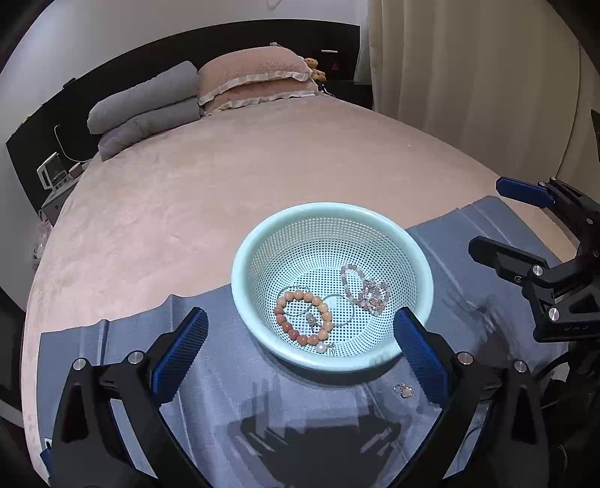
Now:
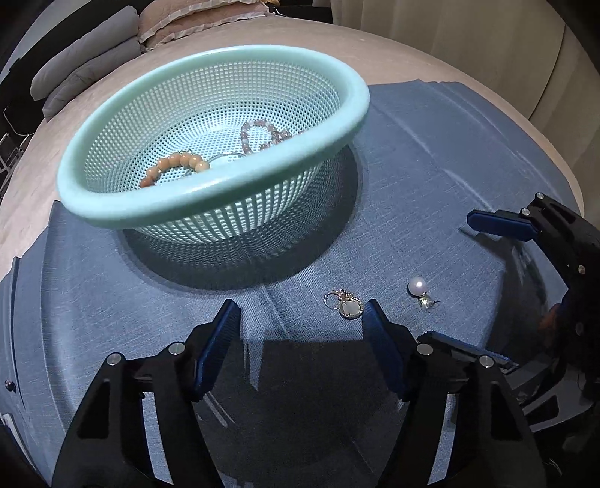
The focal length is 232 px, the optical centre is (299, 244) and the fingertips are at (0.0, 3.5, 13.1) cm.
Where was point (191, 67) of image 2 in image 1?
[309, 215]
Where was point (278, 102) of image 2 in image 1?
[363, 246]
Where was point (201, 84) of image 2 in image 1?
[315, 228]
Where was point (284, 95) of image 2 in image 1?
[368, 243]
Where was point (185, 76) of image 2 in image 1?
[305, 221]
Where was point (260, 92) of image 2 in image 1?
[351, 237]
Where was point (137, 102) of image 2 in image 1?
[274, 236]
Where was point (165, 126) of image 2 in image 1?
[283, 251]
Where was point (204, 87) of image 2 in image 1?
[315, 230]
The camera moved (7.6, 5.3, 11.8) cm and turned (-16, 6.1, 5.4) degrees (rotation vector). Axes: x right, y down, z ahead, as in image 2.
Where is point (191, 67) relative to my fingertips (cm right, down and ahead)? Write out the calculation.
Same point in image 1: (309, 215)
Lens distortion: too large to triangulate
Depth ≈ 15.5 cm
Right of the camera ≈ -10.3 cm
Down from the camera ≈ -17.0 cm
From the fingertips = (right, down, depth) - fingertips = (-10.3, -17.0, 15.5) - (0.0, 3.5, 13.1) = (-10.3, -20.5, 2.4) cm
Would the fingertips close on that exact spot? no
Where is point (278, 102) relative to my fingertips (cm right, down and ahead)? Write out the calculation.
Same point in image 1: (363, 246)
Lens distortion: too large to triangulate
Depth ≈ 18.5 cm
Right of the camera ≈ -2.0 cm
Down from the camera ≈ -13.1 cm
From the fingertips = (right, down, depth) - fingertips = (-2.0, -13.1, 18.5) - (0.0, 3.5, 13.1) = (-2.0, -16.6, 5.4) cm
Would the fingertips close on that exact spot? no
